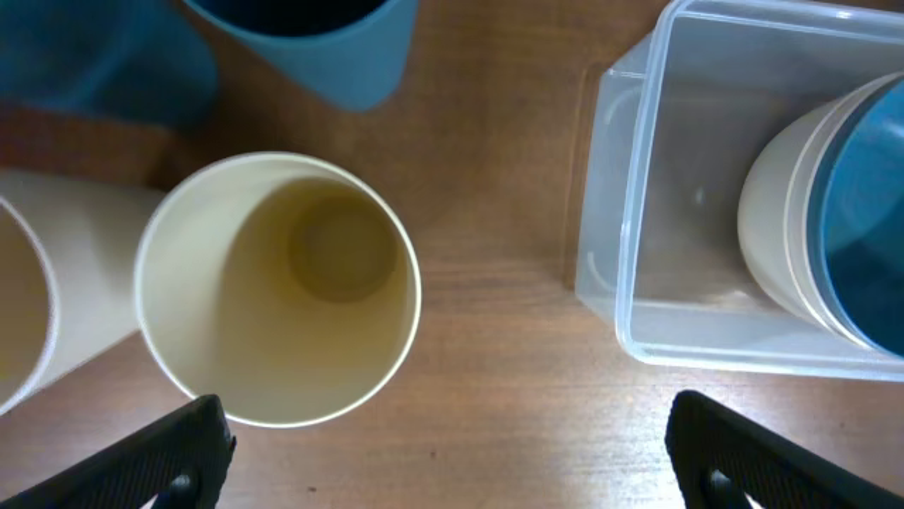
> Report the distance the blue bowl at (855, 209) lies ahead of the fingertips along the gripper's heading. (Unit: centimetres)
22.4 centimetres or so.
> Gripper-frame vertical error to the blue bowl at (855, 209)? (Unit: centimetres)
The up/down offset of the blue bowl at (855, 209) from the tool axis, in the gripper's own frame, is 3.7 centimetres down.
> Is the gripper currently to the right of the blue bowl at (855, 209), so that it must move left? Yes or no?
No
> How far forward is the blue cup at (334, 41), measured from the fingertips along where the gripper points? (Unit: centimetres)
8.5 centimetres.
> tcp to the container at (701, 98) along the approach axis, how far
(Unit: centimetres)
Roughly 26.8 centimetres ahead of the tips.
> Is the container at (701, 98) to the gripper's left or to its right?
Easy: right.
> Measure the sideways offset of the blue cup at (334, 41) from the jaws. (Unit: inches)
Close to 1.4 inches to the left.
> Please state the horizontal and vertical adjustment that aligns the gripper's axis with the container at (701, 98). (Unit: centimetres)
Move the gripper 17.5 centimetres to the right and 3.0 centimetres up.
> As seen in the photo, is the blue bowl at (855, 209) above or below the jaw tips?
In the photo, the blue bowl at (855, 209) is above the jaw tips.
